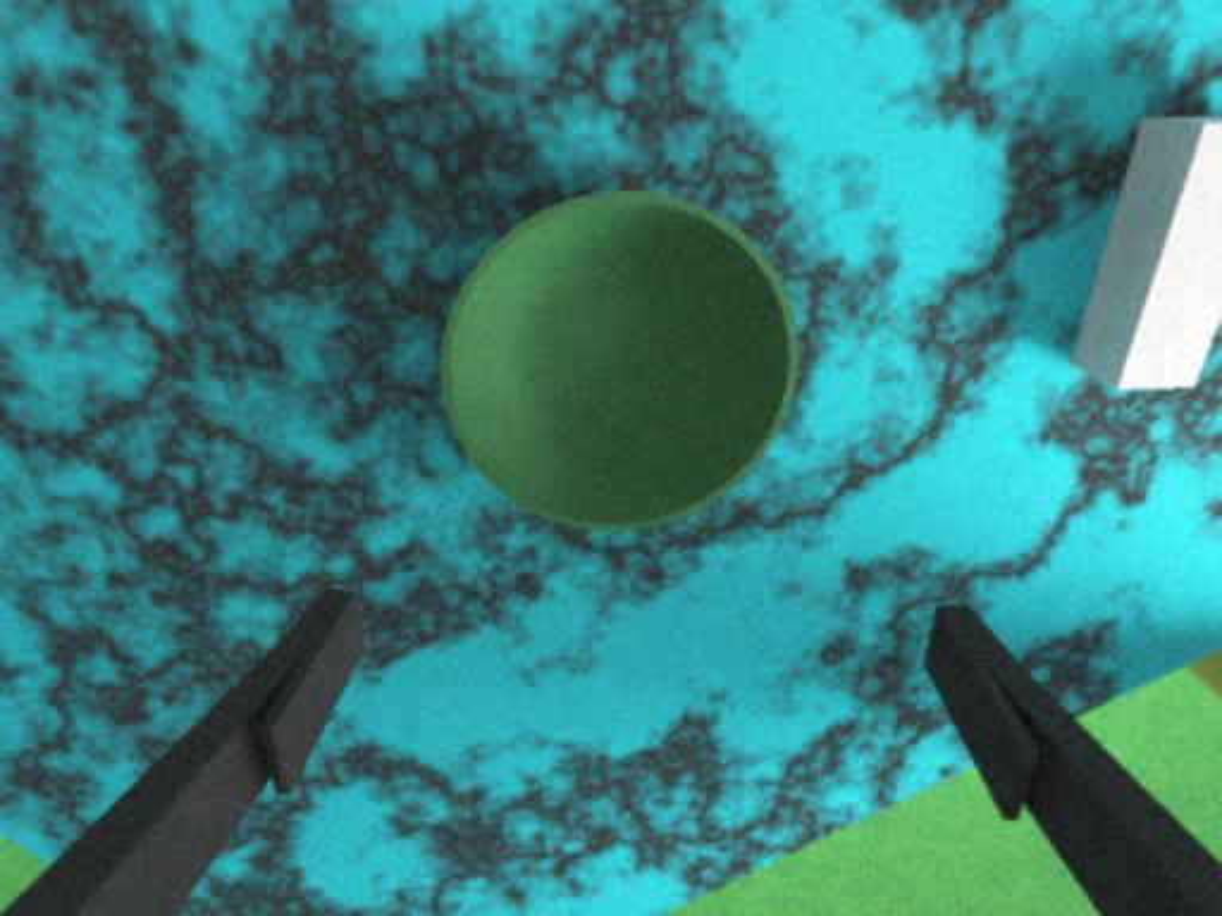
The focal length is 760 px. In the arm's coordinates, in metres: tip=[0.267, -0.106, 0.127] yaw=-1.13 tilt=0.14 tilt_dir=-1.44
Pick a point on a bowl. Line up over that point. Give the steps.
Bowl: pixel (619, 361)
Where the gripper would land: (587, 369)
Error right in the image ≈ 0.011 m
Error up in the image ≈ 0.002 m
Image right, in the arm's axes = (cos(yaw), sin(yaw)) = (cos(-1.13), sin(-1.13)) = (0.427, -0.904)
Image up, in the arm's axes = (-sin(yaw), cos(yaw)) = (0.904, 0.427)
Move = error right * image right + error up * image up = 0.011 * (0.427, -0.904) + 0.002 * (0.904, 0.427) = (0.007, -0.009) m
Target = tip + move = (0.267, -0.106) + (0.007, -0.009) = (0.274, -0.115) m
Distance to move = sqrt(0.007^2 + (-0.009)^2) = 0.011 m
Lined up before the move (within 0.02 m)? 0.011 < 0.02, so yes
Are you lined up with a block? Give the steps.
Block: pixel (1158, 261)
Where the gripper would land: (587, 369)
Error right in the image ≈ 0.189 m
Error up in the image ≈ 0.039 m
Image right, in the arm's axes = (cos(yaw), sin(yaw)) = (cos(-1.13), sin(-1.13)) = (0.427, -0.904)
Image up, in the arm's axes = (-sin(yaw), cos(yaw)) = (0.904, 0.427)
Move = error right * image right + error up * image up = 0.189 * (0.427, -0.904) + 0.039 * (0.904, 0.427) = (0.116, -0.154) m
Target = tip + move = (0.267, -0.106) + (0.116, -0.154) = (0.383, -0.260) m
Distance to move = sqrt(0.116^2 + (-0.154)^2) = 0.193 m
Lined up (within 0.02 m)? 0.193 >= 0.02, so no
